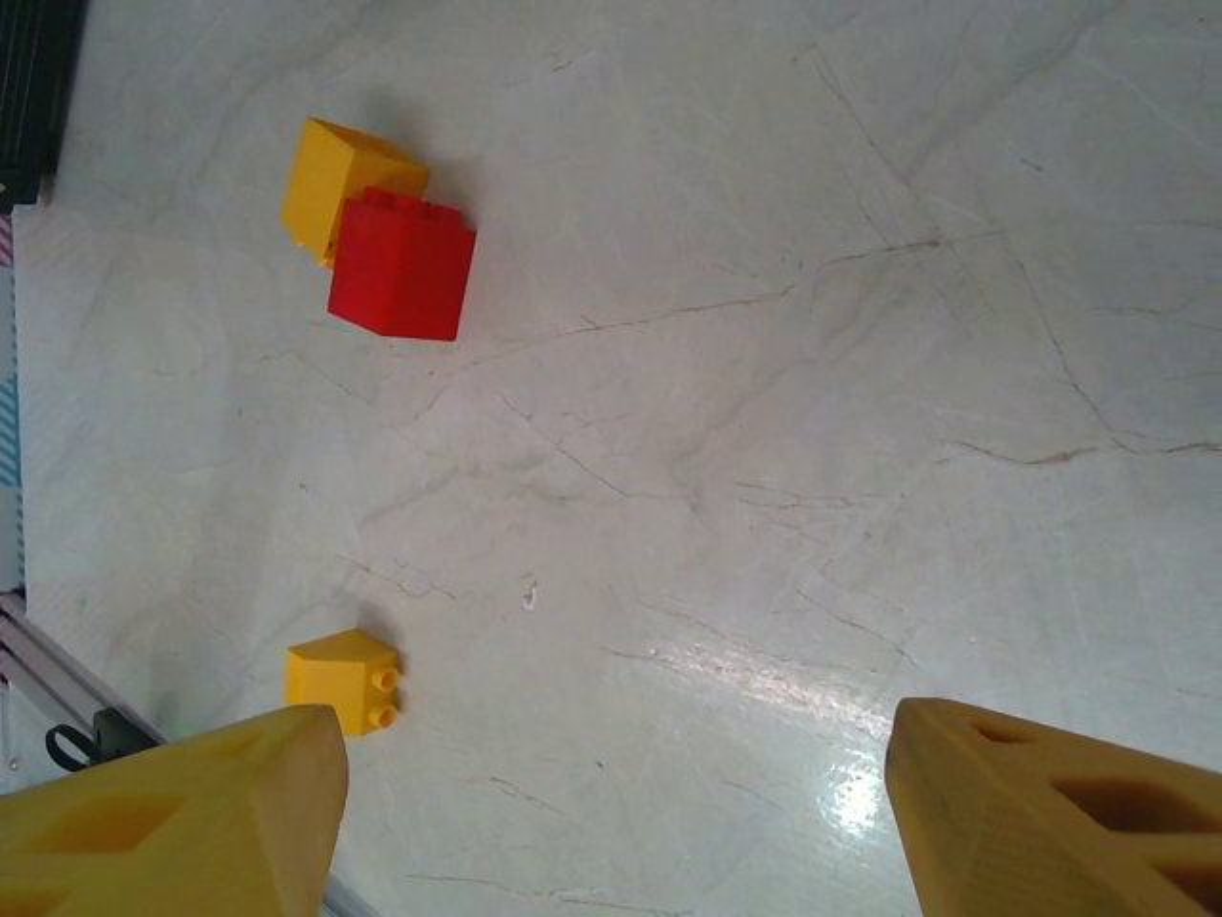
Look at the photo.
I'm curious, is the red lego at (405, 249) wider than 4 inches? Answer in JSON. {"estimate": false}
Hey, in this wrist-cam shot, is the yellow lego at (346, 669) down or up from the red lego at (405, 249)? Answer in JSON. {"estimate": "down"}
